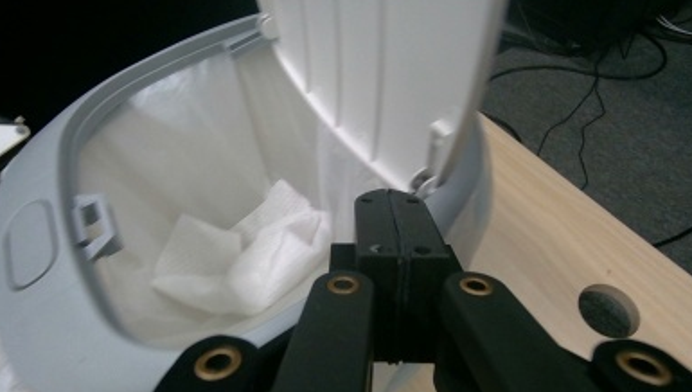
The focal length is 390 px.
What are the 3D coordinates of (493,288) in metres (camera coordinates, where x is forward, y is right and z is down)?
(0.070, 0.026, 0.017)

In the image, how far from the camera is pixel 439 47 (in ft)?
0.368

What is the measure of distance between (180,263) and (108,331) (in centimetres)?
13.2

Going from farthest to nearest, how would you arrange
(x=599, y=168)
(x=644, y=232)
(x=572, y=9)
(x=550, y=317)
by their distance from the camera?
(x=572, y=9), (x=599, y=168), (x=644, y=232), (x=550, y=317)

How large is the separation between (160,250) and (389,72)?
0.632 feet

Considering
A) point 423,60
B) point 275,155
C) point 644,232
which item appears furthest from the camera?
point 644,232

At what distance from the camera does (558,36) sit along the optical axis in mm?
1441

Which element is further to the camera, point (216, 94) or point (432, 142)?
point (216, 94)

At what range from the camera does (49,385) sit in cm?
12.4

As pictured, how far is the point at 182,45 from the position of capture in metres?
0.221

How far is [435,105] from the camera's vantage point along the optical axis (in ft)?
0.400

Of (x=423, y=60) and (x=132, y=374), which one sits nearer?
(x=132, y=374)

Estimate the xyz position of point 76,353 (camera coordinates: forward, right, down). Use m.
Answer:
(0.127, -0.088, 0.051)

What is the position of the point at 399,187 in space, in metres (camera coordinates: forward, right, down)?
(0.174, 0.024, -0.004)

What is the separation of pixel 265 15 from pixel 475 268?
29.2 cm

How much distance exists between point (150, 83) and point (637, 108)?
1522 millimetres

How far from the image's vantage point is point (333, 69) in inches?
7.26

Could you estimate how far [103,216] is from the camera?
0.543 feet

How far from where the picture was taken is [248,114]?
0.258m

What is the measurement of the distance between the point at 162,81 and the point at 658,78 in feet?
5.449

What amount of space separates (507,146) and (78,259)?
43.6 centimetres

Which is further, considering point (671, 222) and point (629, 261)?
point (671, 222)

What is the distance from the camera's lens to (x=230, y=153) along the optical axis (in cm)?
26.3
